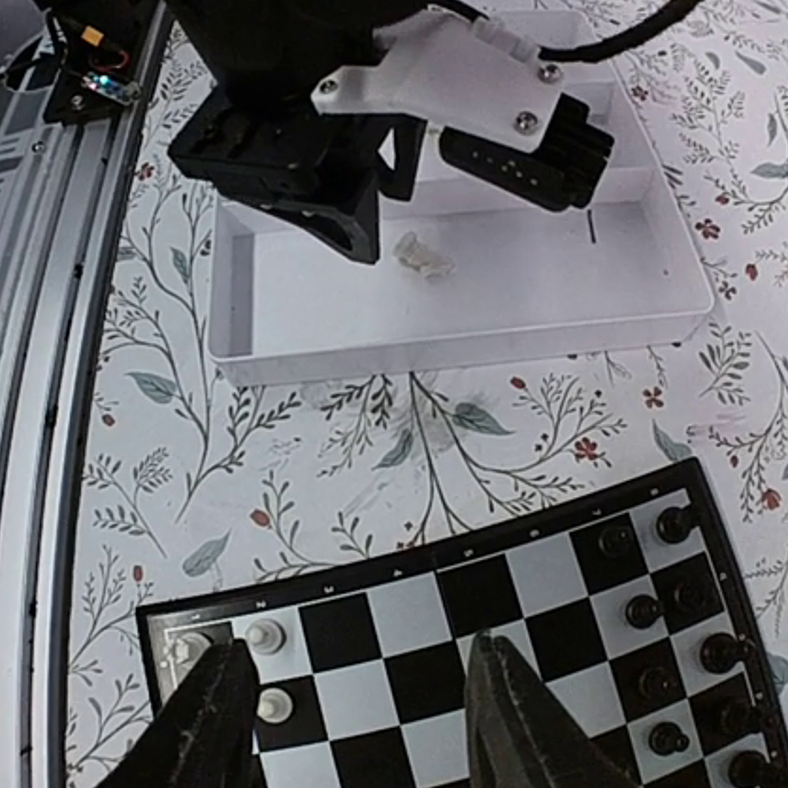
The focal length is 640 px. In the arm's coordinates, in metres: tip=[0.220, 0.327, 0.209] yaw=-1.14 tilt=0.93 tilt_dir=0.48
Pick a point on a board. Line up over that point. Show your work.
Board: pixel (368, 664)
Going straight down, the gripper lands at: (385, 658)
Error right in the picture ≈ -0.008 m
Error up in the picture ≈ -0.003 m
Picture right, in the arm's axes = (cos(yaw), sin(yaw)) = (cos(-1.14), sin(-1.14)) = (0.418, -0.909)
Picture up, in the arm's axes = (-sin(yaw), cos(yaw)) = (0.909, 0.418)
Move = error right * picture right + error up * picture up = -0.008 * (0.418, -0.909) + (-0.003) * (0.909, 0.418) = (-0.006, 0.006) m
New position = tip + move = (0.220, 0.327) + (-0.006, 0.006) = (0.214, 0.333) m
Length of the move = sqrt((-0.006)^2 + 0.006^2) = 0.008 m
Lined up to begin with (within 0.02 m)? 0.008 < 0.02, so yes
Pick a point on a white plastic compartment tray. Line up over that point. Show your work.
White plastic compartment tray: pixel (536, 291)
Going straight down, the gripper lands at: (385, 658)
Error right in the picture ≈ 0.092 m
Error up in the picture ≈ 0.188 m
Picture right, in the arm's axes = (cos(yaw), sin(yaw)) = (cos(-1.14), sin(-1.14)) = (0.418, -0.909)
Picture up, in the arm's axes = (-sin(yaw), cos(yaw)) = (0.909, 0.418)
Move = error right * picture right + error up * picture up = 0.092 * (0.418, -0.909) + 0.188 * (0.909, 0.418) = (0.209, -0.005) m
New position = tip + move = (0.220, 0.327) + (0.209, -0.005) = (0.429, 0.322) m
Length of the move = sqrt(0.209^2 + (-0.005)^2) = 0.209 m
Lined up to begin with (within 0.02 m)? 0.209 >= 0.02, so no
